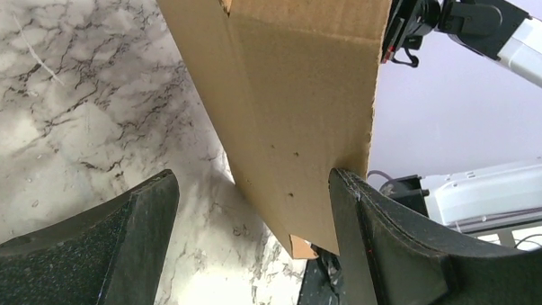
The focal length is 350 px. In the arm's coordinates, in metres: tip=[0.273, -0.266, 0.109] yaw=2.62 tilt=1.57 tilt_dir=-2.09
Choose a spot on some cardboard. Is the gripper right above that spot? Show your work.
Cardboard: pixel (294, 119)
Going straight down, the gripper lands at: (253, 176)
Offset right in the picture ~ -0.012 m (measured in the arm's xy plane; from this camera angle, the point appears right of the landing spot)
Offset up in the picture ~ 0.011 m
Picture right, in the arm's axes = (cos(yaw), sin(yaw)) = (cos(2.62), sin(2.62)) = (-0.867, 0.498)
Picture up, in the arm's axes = (-sin(yaw), cos(yaw)) = (-0.498, -0.867)
Move = offset right * picture right + offset up * picture up = -0.012 * (-0.867, 0.498) + 0.011 * (-0.498, -0.867) = (0.005, -0.016) m
Goal = tip + move = (0.273, -0.266) + (0.005, -0.016) = (0.278, -0.282) m
Length of the move = sqrt(0.005**2 + (-0.016)**2) = 0.017 m
Lined up (within 0.02 m)? 0.017 < 0.02, so yes
